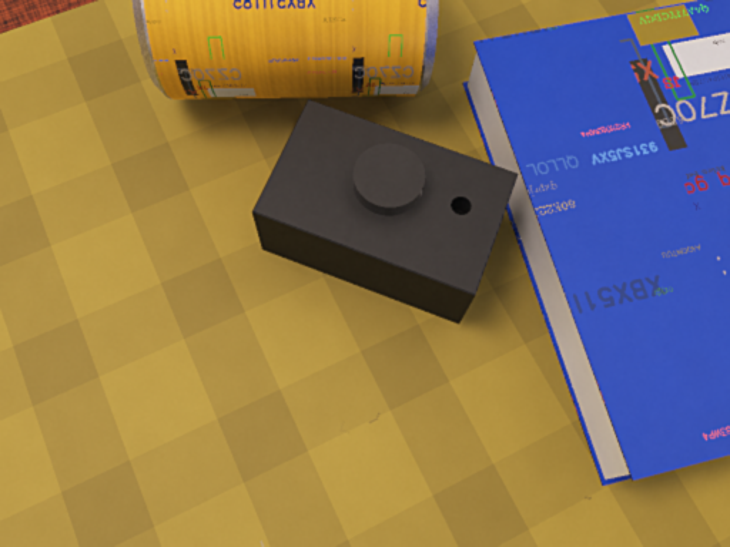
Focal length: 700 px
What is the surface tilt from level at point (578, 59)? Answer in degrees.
approx. 0°
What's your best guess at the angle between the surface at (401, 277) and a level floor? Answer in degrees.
approx. 90°
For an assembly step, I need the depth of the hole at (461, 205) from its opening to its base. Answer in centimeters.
approx. 1.1 centimetres
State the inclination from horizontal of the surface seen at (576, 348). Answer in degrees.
approx. 87°
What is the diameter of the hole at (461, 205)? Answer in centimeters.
approx. 0.8 centimetres
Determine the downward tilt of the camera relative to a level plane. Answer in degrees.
approx. 69°
